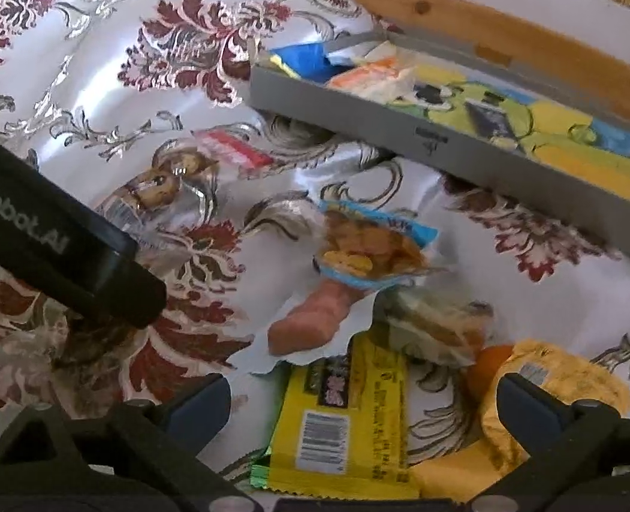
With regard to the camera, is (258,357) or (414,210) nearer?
(258,357)

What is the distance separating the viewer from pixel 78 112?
304mm

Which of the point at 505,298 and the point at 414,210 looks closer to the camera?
the point at 505,298

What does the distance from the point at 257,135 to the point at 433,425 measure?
282 millimetres

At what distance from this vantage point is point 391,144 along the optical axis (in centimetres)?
31.3

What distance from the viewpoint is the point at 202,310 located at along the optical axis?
0.721 ft

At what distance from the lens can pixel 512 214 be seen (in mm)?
267

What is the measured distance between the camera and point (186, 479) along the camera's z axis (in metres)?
0.06

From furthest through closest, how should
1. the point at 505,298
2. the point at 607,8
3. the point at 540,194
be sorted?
the point at 607,8
the point at 540,194
the point at 505,298

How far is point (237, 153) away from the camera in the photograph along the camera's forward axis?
305 mm

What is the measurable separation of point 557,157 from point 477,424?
11.05 inches

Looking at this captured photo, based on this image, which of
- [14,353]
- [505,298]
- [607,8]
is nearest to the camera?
[14,353]

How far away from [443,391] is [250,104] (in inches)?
11.54

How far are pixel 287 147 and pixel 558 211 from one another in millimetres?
217

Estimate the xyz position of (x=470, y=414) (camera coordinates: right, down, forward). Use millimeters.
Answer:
(68, 70, 181)

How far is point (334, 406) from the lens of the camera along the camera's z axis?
0.547ft

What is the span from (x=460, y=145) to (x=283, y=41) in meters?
0.23

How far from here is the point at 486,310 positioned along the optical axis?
200mm

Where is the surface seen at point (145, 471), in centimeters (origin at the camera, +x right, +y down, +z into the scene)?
(-3.0, 3.6, 6.6)

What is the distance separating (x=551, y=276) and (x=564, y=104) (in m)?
0.31

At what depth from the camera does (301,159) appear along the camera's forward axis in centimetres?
31.6

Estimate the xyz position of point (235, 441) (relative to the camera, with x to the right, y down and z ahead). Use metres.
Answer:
(-0.030, 0.067, 0.152)

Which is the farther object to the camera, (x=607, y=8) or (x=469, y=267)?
(x=607, y=8)
